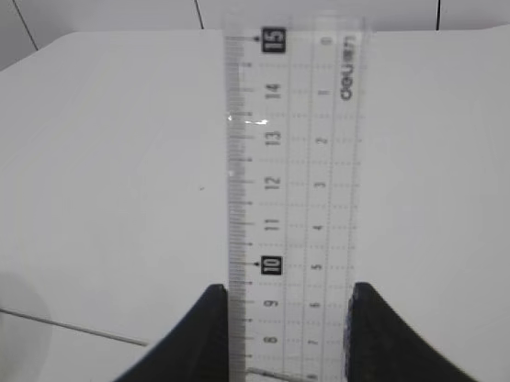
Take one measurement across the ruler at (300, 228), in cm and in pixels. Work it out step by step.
Actual span ≈ 3.2 cm
Endpoints: (229, 229), (355, 228)
Span in the image = √((355 - 229)² + (229 - 228)²) = 126 px
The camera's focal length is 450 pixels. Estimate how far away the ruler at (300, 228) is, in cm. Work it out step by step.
Distance = focal length · actual span / span in the image = 450 · 3.2 / 126 = 11.4 cm
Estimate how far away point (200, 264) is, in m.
0.36
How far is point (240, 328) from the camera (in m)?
0.12
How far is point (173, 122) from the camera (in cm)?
55.0
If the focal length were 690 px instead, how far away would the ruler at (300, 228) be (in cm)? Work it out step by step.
Distance = focal length · actual span / span in the image = 690 · 3.2 / 126 = 17.5 cm
